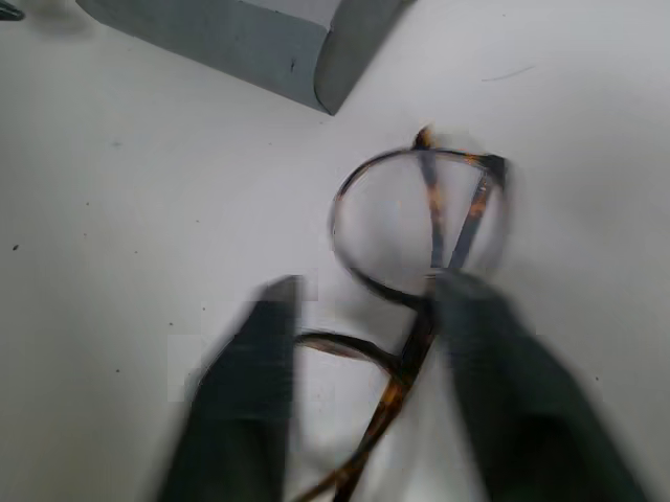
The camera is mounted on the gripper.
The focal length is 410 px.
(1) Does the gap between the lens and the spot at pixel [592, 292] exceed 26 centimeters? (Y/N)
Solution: N
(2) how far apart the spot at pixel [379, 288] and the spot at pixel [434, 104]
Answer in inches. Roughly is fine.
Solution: 3 inches
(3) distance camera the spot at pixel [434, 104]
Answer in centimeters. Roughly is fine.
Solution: It's 15 centimeters away.
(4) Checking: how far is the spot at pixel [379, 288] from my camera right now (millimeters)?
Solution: I'd estimate 128 millimeters.
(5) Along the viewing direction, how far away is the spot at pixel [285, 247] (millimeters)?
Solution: Approximately 143 millimeters.
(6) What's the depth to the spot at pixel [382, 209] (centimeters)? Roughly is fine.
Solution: Looks like 14 centimeters.
